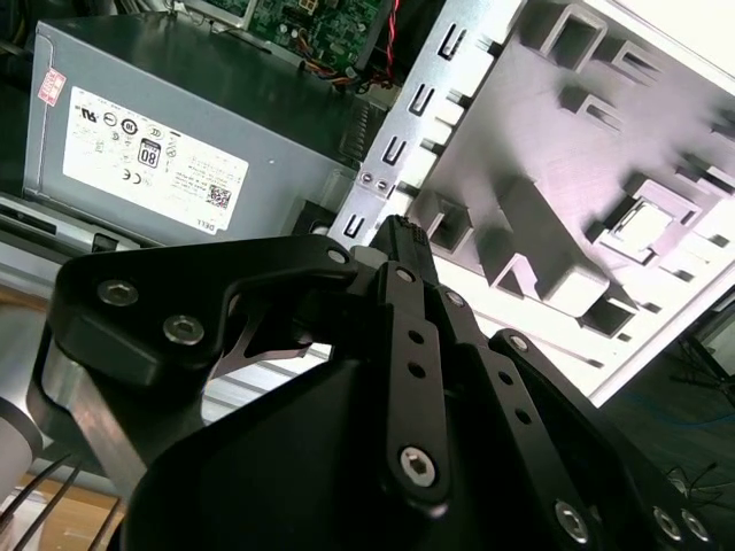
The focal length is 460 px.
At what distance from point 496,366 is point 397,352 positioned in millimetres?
25

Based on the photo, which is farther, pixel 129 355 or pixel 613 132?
pixel 613 132

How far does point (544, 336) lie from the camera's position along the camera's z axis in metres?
0.45

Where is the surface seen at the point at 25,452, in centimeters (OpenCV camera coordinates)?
(-29.4, 15.5, 38.7)

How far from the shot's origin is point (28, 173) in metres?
0.21

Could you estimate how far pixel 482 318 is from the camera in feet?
1.45

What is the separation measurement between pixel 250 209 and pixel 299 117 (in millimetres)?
54

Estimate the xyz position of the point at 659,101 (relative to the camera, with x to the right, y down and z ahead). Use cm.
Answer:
(21.1, -12.4, 32.4)

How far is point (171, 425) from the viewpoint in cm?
7.2

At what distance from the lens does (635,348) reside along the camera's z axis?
0.45 metres

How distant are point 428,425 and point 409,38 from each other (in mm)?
153

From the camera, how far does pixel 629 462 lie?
0.09 metres

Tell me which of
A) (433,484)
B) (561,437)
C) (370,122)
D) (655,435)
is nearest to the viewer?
(433,484)

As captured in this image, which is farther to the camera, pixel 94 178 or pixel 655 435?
pixel 655 435

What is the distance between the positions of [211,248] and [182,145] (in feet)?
0.41

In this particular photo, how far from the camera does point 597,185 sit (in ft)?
1.18

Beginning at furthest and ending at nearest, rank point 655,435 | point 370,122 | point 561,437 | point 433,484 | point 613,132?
1. point 655,435
2. point 613,132
3. point 370,122
4. point 561,437
5. point 433,484

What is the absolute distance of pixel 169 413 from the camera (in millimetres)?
73

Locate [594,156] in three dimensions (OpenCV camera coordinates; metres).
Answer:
(0.175, -0.090, 0.347)

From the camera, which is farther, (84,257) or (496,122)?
(496,122)

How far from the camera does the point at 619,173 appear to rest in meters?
0.35

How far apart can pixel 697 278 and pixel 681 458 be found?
6.125 feet

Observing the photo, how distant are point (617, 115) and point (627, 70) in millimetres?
29
